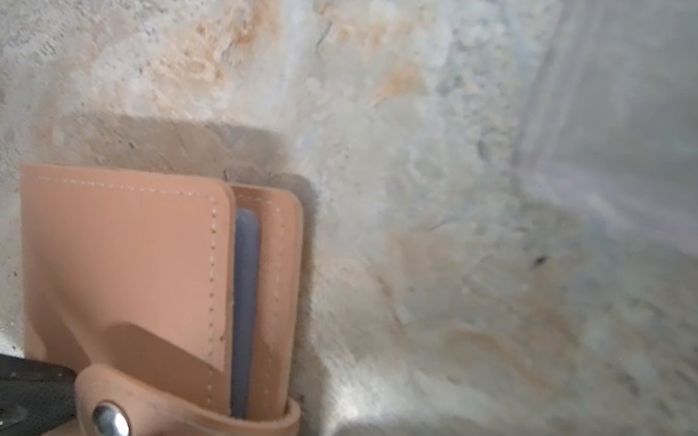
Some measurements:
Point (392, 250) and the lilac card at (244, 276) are 2.9 cm apart.
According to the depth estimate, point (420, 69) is 8.7 cm from the camera.
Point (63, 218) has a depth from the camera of 9.9 cm.
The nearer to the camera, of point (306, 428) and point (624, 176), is point (624, 176).
